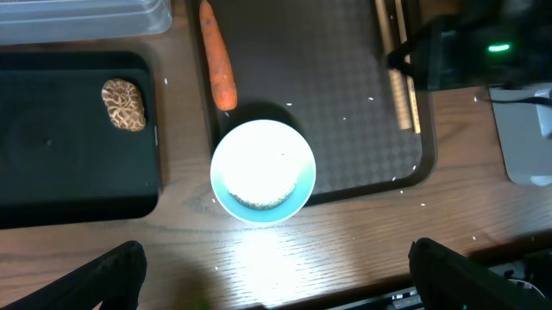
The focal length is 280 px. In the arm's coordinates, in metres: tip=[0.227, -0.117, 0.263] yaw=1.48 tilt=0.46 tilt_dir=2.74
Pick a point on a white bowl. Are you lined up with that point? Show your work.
White bowl: pixel (262, 170)
Spot straight below the gripper: (246, 177)
Error right in the image ≈ 0.020 m
Error up in the image ≈ 0.008 m
Image right, in the arm's axes = (cos(yaw), sin(yaw)) = (cos(1.48), sin(1.48)) = (0.091, 0.996)
Image up, in the arm's axes = (-sin(yaw), cos(yaw)) = (-0.996, 0.091)
Move = error right × image right + error up × image up = 0.020 × (0.091, 0.996) + 0.008 × (-0.996, 0.091) = (-0.006, 0.021) m
Target = tip + move = (0.227, -0.117) + (-0.006, 0.021) = (0.221, -0.096) m
Distance to move = √((-0.006)² + 0.021²) = 0.022 m
Lined up (within 0.02 m)? 0.022 ≥ 0.02, so no
